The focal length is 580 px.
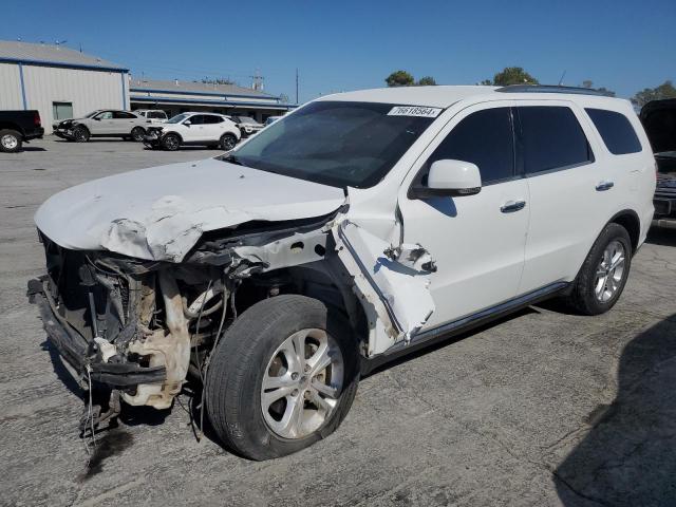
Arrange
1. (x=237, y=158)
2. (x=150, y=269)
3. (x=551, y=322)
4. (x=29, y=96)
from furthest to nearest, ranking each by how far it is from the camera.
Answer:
(x=29, y=96) > (x=551, y=322) > (x=237, y=158) > (x=150, y=269)

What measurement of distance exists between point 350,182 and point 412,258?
0.62m

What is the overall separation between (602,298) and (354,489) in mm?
3339

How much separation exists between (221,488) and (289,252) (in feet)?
3.78

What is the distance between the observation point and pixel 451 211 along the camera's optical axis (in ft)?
11.1

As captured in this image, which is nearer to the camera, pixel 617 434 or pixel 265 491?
pixel 265 491

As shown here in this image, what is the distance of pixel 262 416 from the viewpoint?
9.02 feet

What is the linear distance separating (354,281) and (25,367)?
2.43 metres

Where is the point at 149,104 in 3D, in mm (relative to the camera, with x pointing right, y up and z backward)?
(-16731, 13263, -51031)

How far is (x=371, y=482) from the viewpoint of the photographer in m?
2.79

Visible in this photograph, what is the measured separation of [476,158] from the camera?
144 inches

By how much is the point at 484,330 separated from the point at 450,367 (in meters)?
0.83

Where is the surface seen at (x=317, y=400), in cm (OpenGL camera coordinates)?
(-11, -78, -303)

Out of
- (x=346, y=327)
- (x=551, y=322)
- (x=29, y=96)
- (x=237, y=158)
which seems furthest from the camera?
(x=29, y=96)

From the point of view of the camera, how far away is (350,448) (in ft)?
10.0

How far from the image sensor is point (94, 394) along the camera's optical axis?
322 centimetres

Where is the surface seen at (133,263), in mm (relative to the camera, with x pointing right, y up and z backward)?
(-902, -44, -2537)

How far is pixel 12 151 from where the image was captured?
2056cm

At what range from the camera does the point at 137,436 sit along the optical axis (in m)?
3.11

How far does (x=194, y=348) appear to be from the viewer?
9.89 feet

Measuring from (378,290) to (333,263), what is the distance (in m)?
0.30

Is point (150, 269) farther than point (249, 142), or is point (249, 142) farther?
point (249, 142)

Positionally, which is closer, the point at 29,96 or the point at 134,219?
the point at 134,219
